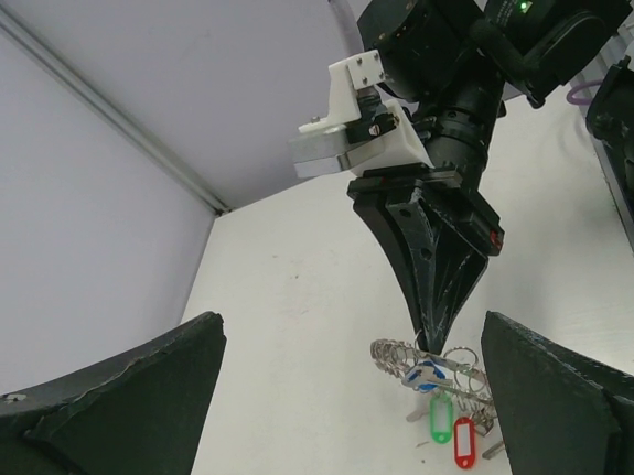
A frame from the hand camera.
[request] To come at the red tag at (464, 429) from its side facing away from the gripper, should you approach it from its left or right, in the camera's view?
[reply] right
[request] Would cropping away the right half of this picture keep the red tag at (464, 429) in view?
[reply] no
